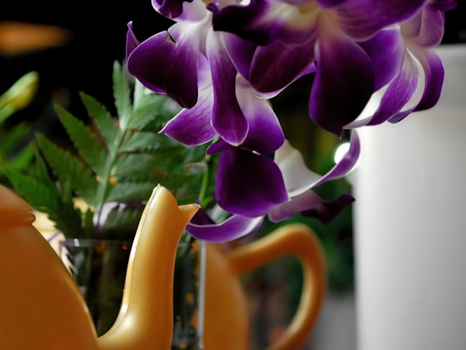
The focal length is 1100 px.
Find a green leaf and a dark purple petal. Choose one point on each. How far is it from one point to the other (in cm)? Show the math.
Green leaf: pixel (48, 202), depth ≈ 46.0 cm
Dark purple petal: pixel (225, 97), depth ≈ 38.5 cm
Difference in the image plane ≈ 8.6 cm
Depth difference = 46.0 − 38.5 = 7.5 cm
Total distance = √(difference in the image plane² + depth difference²) = √(8.6² + 7.5²) = 11.4 cm
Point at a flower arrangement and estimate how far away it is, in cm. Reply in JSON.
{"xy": [283, 49], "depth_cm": 37.5}
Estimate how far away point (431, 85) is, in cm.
41.7
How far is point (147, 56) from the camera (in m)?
0.394
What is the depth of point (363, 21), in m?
0.370
